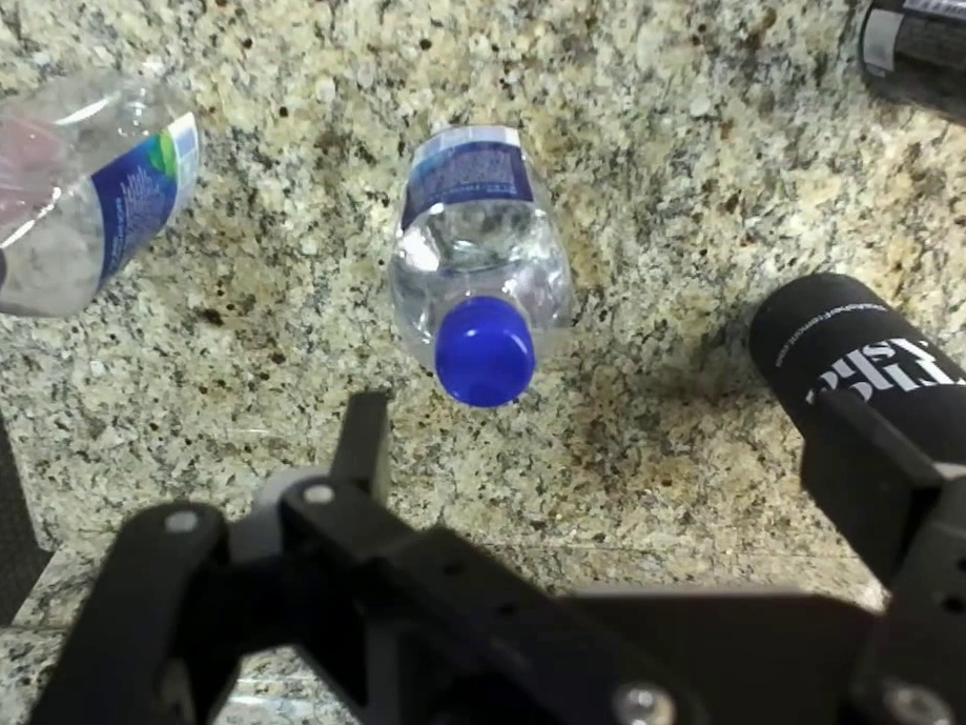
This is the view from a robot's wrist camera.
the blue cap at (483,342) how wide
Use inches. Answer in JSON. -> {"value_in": 1.1}
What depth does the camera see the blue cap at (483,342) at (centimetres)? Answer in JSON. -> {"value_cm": 22.9}
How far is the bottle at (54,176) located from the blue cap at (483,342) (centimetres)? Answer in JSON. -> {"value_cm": 15.1}
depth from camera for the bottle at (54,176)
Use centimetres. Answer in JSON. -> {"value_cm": 25.2}
